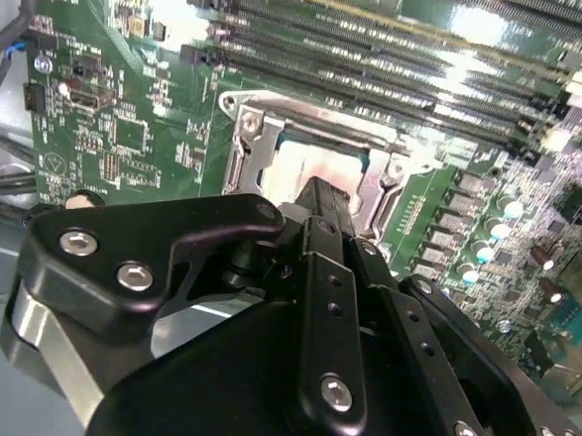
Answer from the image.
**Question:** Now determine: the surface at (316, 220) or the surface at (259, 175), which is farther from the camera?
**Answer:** The surface at (259, 175)

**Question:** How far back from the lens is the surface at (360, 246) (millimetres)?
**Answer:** ~131 mm

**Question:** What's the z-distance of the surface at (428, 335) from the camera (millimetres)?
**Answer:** ~91 mm

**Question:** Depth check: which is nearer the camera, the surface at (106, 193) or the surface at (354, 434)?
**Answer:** The surface at (354, 434)

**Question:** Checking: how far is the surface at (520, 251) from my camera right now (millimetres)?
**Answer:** ~200 mm

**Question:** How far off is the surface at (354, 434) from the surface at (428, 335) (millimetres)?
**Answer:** ~39 mm

